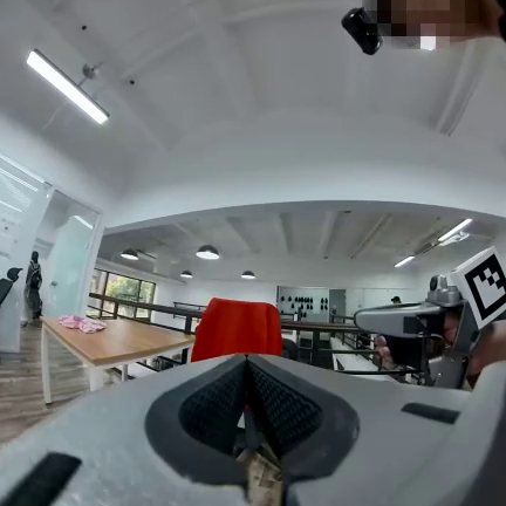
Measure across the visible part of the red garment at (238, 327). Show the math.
True span ≈ 35.2 cm
Edge pixels: (197, 330), (279, 325)
Apparent span = sqrt((279 - 197)^2 + (330 - 325)^2) = 82 px
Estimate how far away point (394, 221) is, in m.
3.906
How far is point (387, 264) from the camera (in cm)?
636.5
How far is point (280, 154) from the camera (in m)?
1.999
